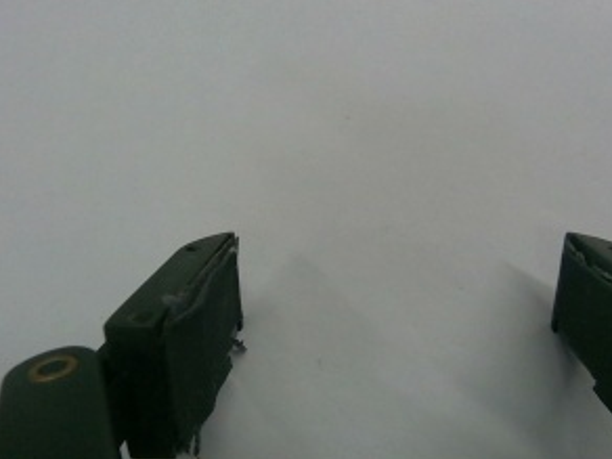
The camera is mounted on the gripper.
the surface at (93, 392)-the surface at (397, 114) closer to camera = surface at (93, 392)
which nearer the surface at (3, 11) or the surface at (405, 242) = surface at (405, 242)
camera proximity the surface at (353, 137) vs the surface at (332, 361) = surface at (332, 361)
